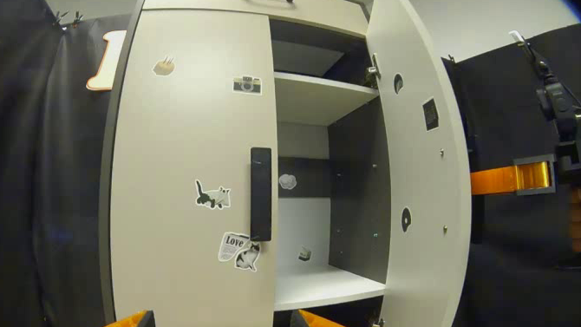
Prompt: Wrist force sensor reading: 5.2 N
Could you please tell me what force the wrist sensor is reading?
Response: 5.2 N

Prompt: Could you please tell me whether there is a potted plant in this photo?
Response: No, there is no potted plant in view.

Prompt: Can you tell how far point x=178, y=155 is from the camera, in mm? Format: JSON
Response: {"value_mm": 371}

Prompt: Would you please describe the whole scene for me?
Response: A pale cabinet decorated with stickers stands in front of dark curtains, with one door closed and the other swung open. Inside are light-coloured shelves and dark panels. Orange-tipped gripper fingers show at the bottom edge, and some dark equipment with an orange part is on the right.

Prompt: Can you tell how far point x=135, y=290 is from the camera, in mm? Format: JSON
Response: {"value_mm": 313}

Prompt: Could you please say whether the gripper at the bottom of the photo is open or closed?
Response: It is open.

